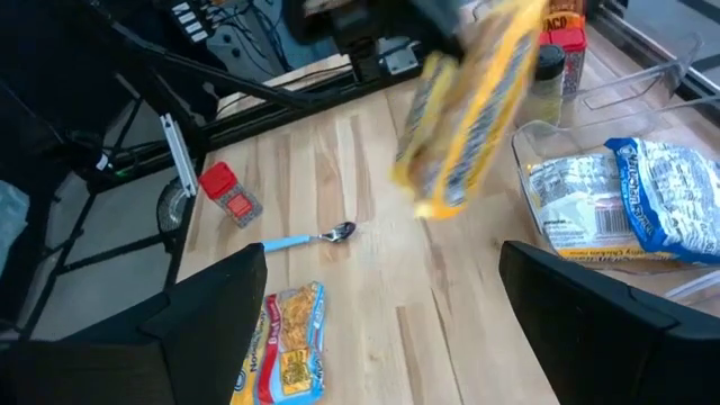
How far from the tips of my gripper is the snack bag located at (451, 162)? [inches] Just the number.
5
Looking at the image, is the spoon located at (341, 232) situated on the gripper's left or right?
left
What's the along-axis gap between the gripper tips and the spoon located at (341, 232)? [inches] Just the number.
14
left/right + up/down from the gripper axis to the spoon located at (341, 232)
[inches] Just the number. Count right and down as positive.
[-1, 6]
